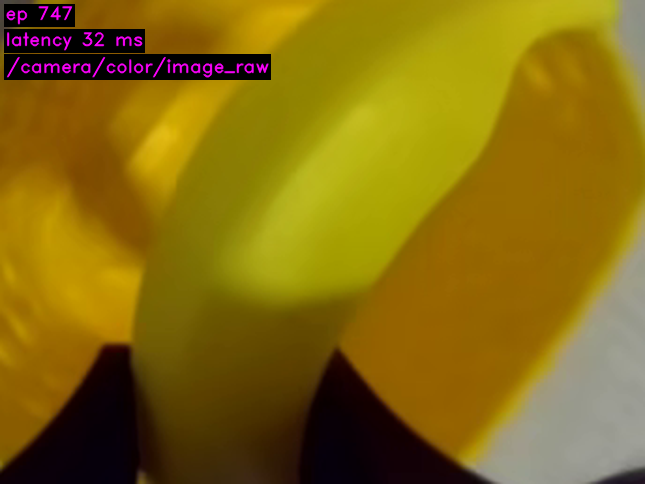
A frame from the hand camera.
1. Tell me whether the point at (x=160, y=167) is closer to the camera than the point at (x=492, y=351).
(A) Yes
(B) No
B
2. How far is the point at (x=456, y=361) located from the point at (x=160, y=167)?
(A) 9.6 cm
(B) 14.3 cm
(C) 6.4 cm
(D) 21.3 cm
B
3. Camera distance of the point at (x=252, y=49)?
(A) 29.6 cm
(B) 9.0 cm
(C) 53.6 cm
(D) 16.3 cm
A
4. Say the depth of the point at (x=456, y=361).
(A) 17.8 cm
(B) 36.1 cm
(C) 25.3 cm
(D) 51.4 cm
C
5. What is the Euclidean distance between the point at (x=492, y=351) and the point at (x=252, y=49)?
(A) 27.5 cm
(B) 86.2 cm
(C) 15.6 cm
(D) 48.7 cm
C
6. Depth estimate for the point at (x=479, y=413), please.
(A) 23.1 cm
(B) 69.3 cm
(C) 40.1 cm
A
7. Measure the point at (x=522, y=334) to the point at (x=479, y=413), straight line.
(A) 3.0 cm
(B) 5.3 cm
A
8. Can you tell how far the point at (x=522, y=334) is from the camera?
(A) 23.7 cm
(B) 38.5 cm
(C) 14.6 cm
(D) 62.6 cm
A
